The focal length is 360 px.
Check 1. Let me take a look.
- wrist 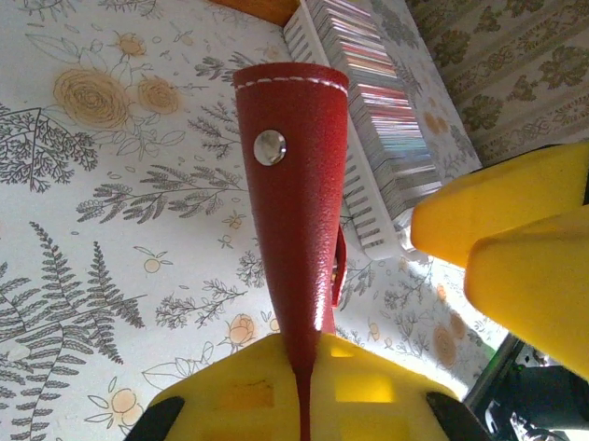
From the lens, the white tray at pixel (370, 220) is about 31 centimeters away.
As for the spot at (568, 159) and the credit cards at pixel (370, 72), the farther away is the credit cards at pixel (370, 72).
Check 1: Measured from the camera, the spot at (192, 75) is 27 centimeters away.
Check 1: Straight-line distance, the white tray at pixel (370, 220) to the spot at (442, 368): 16 centimeters.
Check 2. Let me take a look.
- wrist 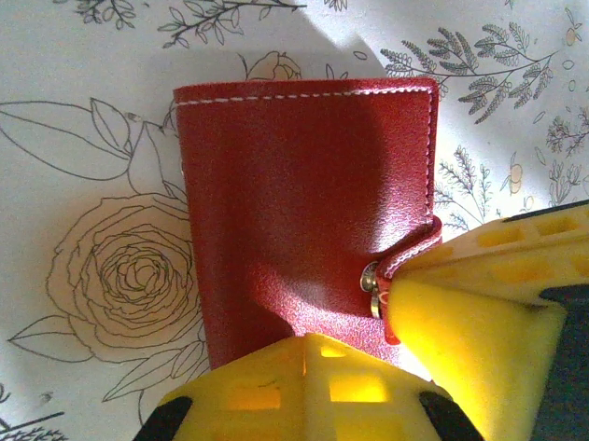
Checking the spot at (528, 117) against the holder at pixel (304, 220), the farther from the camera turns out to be the spot at (528, 117).
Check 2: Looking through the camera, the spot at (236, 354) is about 9 centimeters away.
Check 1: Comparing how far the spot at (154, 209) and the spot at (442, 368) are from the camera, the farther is the spot at (442, 368).
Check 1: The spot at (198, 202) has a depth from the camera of 23 centimeters.
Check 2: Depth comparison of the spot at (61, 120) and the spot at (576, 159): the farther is the spot at (576, 159).
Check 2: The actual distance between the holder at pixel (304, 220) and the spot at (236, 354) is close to 4 centimeters.
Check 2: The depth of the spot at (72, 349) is 8 centimeters.
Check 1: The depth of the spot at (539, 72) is 58 centimeters.
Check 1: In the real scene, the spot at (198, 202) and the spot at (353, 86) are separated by 17 centimeters, point to point.
